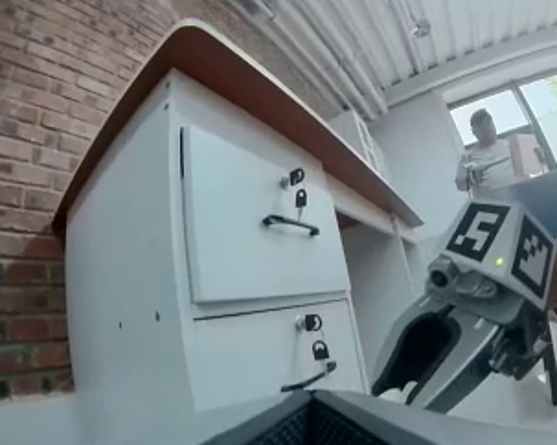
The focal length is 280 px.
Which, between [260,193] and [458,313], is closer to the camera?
[458,313]

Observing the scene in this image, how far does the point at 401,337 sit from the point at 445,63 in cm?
380.6

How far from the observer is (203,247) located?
24.6 cm

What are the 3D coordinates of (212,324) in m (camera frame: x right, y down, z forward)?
(-0.060, 0.089, 0.234)

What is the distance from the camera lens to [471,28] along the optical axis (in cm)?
237.7

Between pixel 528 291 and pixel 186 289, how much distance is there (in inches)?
10.68

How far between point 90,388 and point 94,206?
295 mm

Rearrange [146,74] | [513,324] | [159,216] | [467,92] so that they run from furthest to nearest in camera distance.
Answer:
1. [467,92]
2. [146,74]
3. [159,216]
4. [513,324]

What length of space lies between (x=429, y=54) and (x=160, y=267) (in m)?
3.690

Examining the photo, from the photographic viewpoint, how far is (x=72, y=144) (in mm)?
717

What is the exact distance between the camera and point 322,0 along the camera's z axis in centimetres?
214.5

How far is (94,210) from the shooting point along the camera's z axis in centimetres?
40.0

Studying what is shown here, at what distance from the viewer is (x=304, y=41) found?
224.7 cm

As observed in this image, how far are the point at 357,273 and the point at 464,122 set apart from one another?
9.999ft

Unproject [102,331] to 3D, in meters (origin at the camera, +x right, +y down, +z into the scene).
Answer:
(-0.245, 0.142, 0.332)

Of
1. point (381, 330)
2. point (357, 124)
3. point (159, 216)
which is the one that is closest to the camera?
point (159, 216)

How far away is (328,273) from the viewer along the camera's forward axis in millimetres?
404

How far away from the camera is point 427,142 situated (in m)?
2.940

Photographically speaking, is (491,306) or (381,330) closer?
(491,306)

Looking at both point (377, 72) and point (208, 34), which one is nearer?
point (208, 34)

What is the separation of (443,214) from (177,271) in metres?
3.122

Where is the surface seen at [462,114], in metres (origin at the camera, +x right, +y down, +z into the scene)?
(2.187, -1.372, 2.909)

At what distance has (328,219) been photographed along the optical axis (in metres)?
0.468
